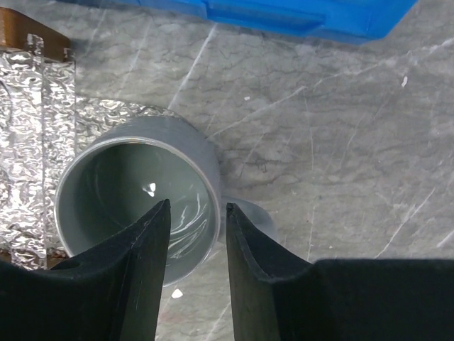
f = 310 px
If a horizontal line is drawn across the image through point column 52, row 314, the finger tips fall above it.
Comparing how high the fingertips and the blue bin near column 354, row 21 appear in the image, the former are lower.
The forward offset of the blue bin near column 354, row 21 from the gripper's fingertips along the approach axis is 10.4 cm.
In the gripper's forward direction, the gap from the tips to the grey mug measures 6.5 cm.
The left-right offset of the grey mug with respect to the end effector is 3.8 cm to the left.
